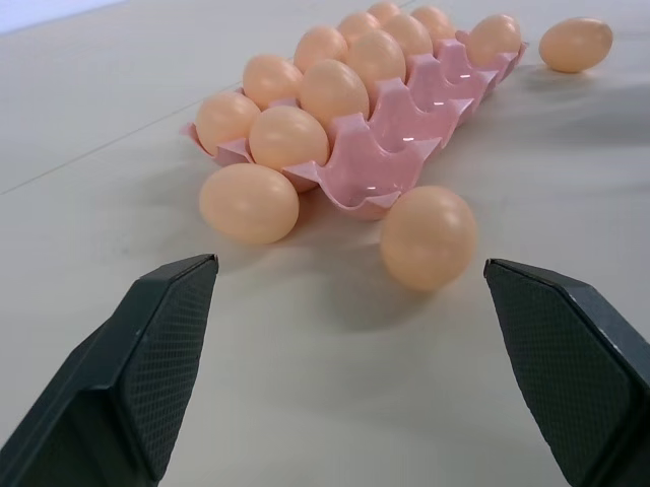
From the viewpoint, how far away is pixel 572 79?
1.023ft

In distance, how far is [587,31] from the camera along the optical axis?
28.5cm

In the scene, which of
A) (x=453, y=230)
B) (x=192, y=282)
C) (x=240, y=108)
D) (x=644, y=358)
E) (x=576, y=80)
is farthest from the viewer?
(x=576, y=80)

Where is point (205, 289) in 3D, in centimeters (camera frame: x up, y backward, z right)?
(-1.1, -9.5, -2.8)

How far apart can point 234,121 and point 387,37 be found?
0.11 m

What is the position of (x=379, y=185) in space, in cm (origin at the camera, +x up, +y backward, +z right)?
(3.2, -21.3, 2.9)

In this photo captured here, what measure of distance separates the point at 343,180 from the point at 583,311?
15.2 centimetres

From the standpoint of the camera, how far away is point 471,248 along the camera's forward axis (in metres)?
0.16

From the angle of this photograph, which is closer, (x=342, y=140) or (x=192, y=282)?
(x=192, y=282)

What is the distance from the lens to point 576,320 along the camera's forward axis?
68mm

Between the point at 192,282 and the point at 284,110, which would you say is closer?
the point at 192,282

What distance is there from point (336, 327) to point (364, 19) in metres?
0.23

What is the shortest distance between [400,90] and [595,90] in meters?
0.18

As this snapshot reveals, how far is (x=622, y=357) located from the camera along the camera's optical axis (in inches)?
2.36

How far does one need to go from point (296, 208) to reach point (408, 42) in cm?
15.2

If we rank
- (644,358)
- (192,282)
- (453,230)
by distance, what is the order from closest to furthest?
1. (644,358)
2. (192,282)
3. (453,230)

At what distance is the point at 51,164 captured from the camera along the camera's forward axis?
0.914ft

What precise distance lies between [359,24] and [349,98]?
0.334ft

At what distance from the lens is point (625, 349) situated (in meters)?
0.06

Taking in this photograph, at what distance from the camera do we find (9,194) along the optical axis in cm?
25.7

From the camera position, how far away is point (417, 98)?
0.855ft

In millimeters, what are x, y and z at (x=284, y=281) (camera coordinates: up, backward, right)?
(-17, -187, -19)

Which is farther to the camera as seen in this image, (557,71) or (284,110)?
(557,71)
